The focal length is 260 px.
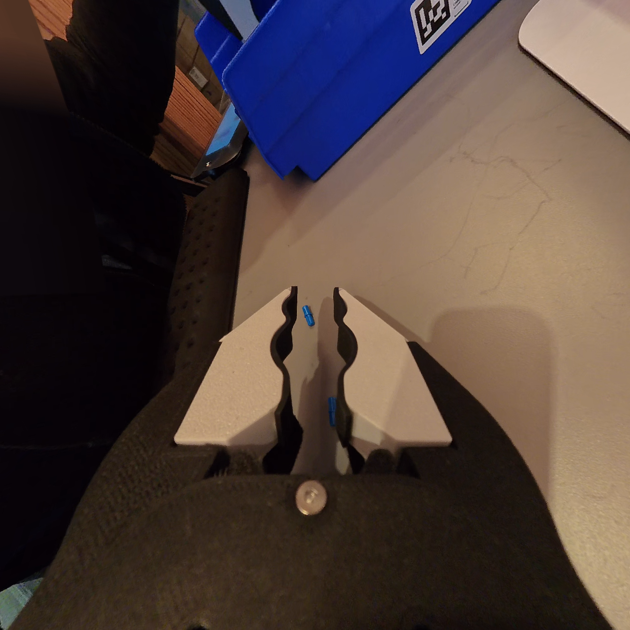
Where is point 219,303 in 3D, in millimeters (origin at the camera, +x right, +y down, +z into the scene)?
(-89, -10, 244)

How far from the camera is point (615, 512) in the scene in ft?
0.29

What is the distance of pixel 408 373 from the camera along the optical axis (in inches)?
3.21

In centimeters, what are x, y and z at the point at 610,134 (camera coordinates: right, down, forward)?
(14.0, -8.6, 12.5)

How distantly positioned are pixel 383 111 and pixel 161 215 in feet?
0.87

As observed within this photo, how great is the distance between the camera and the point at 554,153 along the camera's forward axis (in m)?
0.14

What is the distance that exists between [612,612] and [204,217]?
37.7 centimetres

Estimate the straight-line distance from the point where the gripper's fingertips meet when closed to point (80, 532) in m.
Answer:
0.12

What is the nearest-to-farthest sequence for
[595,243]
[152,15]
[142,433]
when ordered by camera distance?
[142,433], [595,243], [152,15]

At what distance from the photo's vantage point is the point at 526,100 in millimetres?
155

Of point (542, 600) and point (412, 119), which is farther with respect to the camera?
point (412, 119)

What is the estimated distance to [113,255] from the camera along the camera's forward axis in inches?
10.38

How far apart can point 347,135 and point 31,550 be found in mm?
405

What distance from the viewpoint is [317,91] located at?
0.19 metres

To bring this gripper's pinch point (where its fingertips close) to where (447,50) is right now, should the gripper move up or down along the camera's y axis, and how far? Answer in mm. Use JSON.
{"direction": "up", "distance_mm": 186}

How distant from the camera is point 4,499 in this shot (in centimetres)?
17.4

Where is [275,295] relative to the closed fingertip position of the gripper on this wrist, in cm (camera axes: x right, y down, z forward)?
(-3.4, -0.2, 7.4)

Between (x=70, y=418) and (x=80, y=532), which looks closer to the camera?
(x=80, y=532)

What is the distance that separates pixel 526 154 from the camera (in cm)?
14.5

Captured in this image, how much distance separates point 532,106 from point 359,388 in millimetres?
195

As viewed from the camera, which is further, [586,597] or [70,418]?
[70,418]

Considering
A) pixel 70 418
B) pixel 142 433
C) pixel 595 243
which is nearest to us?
pixel 142 433

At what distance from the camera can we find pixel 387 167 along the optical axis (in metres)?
0.20

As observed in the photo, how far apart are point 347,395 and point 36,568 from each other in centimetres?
31.8

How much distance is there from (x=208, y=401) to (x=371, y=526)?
48 millimetres

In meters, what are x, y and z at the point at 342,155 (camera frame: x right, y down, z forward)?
(0.024, -0.143, 0.237)

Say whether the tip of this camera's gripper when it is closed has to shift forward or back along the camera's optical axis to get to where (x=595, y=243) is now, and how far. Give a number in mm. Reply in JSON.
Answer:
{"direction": "back", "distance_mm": 37}
